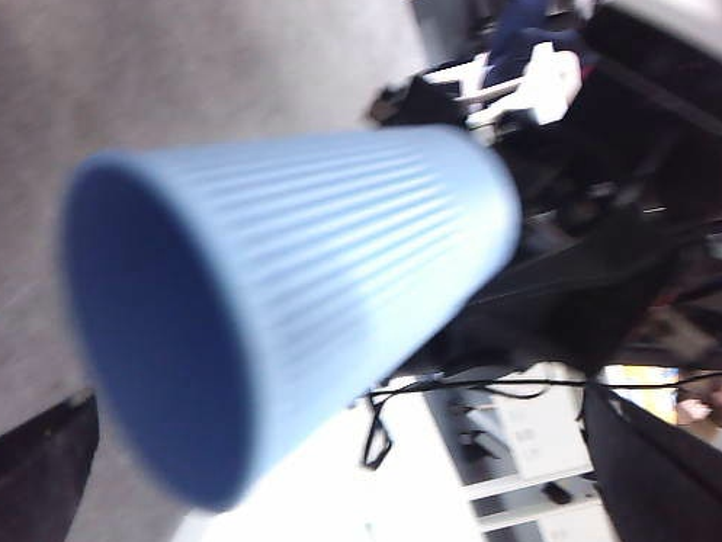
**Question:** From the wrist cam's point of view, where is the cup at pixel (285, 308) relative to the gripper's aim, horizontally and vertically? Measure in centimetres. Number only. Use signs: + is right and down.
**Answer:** [-0.9, -2.7]

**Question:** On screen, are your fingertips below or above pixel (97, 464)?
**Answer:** above

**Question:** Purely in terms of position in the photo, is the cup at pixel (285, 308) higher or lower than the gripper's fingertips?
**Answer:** higher

